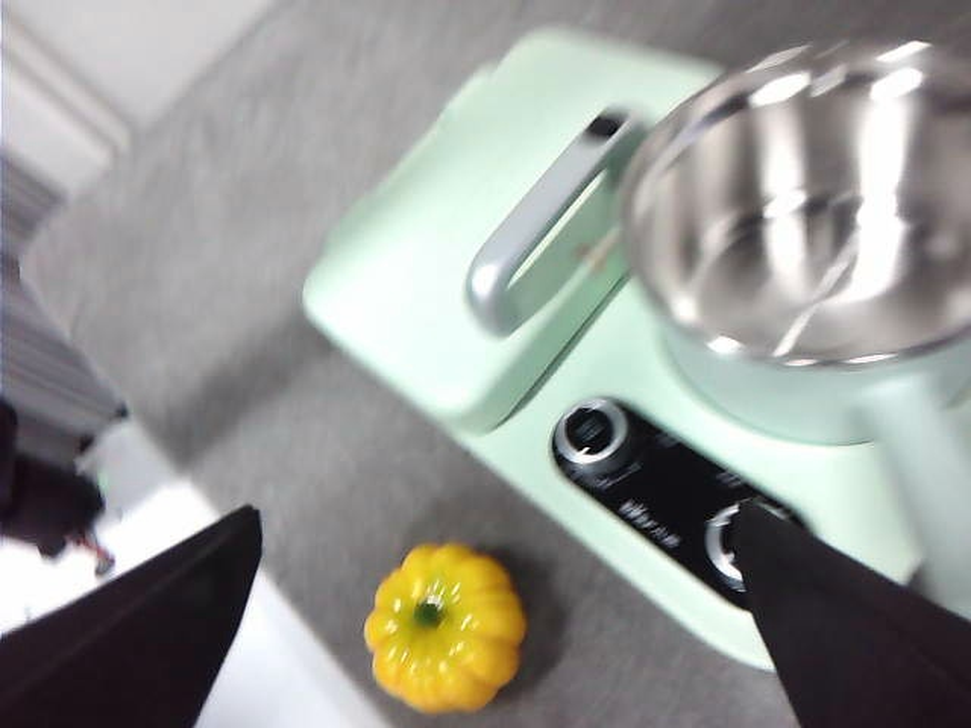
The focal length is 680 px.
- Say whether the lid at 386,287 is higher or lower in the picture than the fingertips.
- The lid at 386,287 is higher in the picture.
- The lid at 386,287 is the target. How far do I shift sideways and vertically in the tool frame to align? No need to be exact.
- It's 6 cm to the left and 3 cm down in the gripper's frame.
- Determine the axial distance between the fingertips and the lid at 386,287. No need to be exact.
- Close to 28 cm.
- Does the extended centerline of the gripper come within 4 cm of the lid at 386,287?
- No
